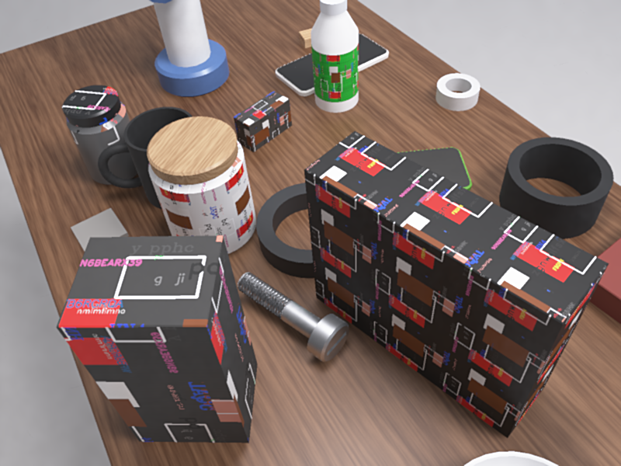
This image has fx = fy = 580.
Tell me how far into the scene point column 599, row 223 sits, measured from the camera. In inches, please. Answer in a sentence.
The distance between the lens and point column 599, row 223 is 22.8 inches.
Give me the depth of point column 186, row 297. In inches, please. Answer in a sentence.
The distance from the camera to point column 186, row 297 is 13.4 inches.
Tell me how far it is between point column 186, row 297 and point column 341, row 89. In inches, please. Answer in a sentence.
Going straight from point column 186, row 297 to point column 341, row 89 covers 16.9 inches.
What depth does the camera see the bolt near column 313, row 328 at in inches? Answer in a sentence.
The bolt near column 313, row 328 is at a depth of 19.2 inches.
